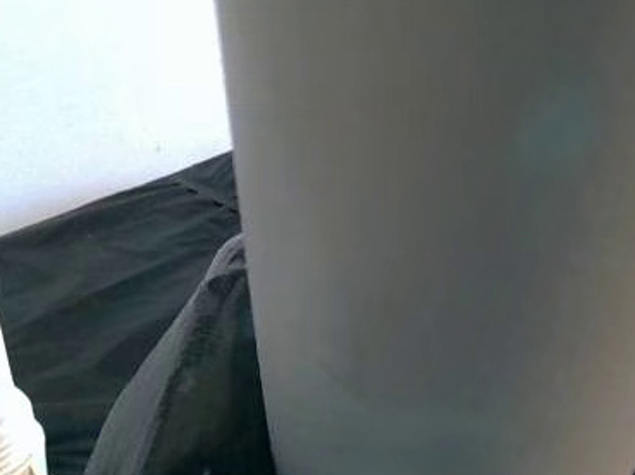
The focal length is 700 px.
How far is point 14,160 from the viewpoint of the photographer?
2.387 feet

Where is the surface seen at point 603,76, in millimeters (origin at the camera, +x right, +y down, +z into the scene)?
(19, -10, 44)

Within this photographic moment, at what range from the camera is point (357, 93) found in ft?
0.159

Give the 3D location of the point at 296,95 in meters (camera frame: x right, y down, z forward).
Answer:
(-0.001, -0.010, 0.051)

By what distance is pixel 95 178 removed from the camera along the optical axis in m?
0.812

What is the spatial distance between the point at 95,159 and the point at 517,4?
2.658 ft

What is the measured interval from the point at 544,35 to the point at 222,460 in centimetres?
4.2

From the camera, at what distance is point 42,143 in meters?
0.745

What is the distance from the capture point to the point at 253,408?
0.063 metres

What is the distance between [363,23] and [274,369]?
29 mm

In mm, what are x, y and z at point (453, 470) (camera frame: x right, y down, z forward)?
(11, 18, 54)

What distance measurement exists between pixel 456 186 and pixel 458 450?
2.1cm

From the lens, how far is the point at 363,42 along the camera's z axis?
4.6 centimetres

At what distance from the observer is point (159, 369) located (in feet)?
0.216

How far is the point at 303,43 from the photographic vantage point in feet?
0.159

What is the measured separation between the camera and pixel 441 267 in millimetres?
53

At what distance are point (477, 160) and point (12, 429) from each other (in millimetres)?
422

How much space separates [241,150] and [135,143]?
2.674ft
